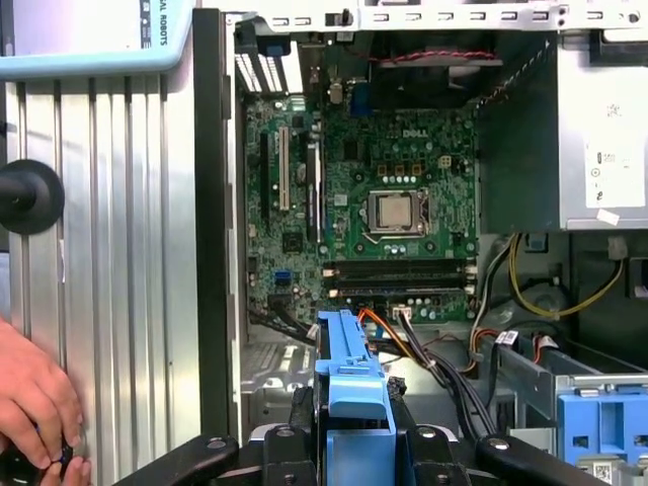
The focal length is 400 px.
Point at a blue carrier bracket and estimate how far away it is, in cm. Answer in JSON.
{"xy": [360, 432], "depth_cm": 12.4}
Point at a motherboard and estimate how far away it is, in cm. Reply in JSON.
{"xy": [360, 203], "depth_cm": 42.6}
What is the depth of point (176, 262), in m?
0.447
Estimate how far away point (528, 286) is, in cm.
43.5
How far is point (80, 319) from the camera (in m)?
0.448
